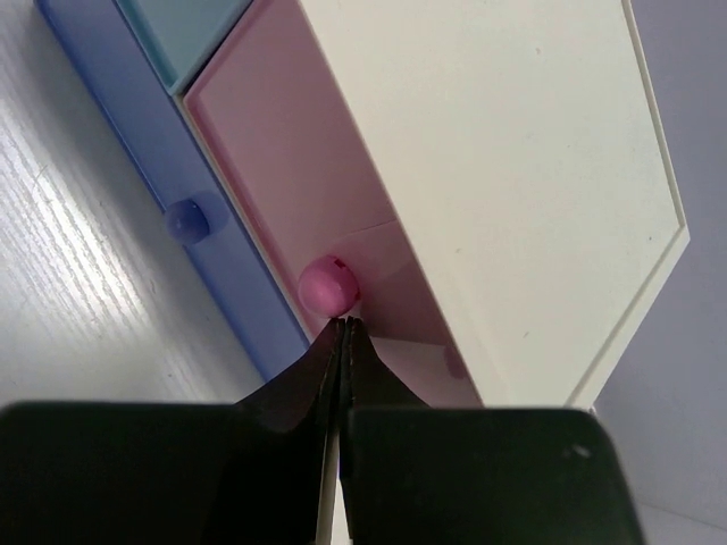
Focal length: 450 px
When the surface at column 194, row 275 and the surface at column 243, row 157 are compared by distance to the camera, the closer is the surface at column 243, row 157.
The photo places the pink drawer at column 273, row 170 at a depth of 5.1 inches.
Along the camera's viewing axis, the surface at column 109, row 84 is 7.1 inches out.
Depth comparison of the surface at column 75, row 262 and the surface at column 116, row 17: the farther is the surface at column 75, row 262.
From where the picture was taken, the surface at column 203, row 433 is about 1.3 inches away.
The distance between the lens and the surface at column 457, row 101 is 4.6 inches.
